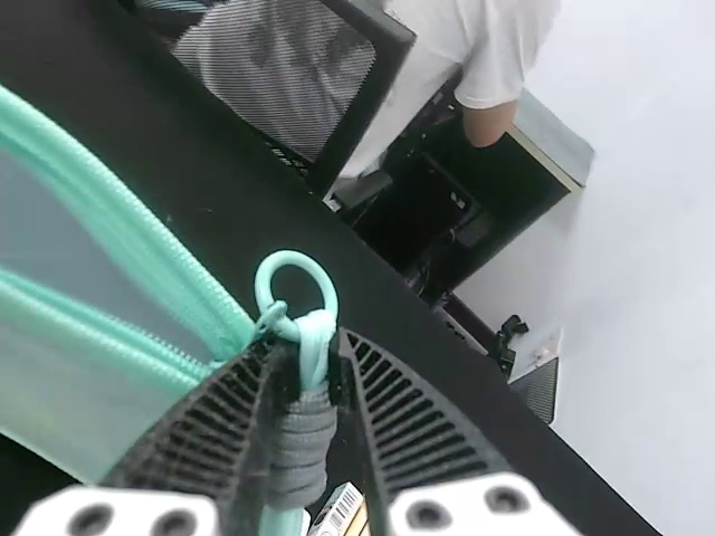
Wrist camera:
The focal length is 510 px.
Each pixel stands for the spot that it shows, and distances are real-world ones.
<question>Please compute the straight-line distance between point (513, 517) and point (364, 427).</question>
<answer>about 2.8 centimetres</answer>
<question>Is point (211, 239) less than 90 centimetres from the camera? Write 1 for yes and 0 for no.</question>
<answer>1</answer>
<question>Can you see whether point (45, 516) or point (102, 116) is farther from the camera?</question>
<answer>point (102, 116)</answer>
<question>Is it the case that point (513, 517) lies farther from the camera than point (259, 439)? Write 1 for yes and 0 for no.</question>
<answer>0</answer>
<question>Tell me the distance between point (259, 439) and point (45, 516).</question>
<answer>about 3.5 centimetres</answer>
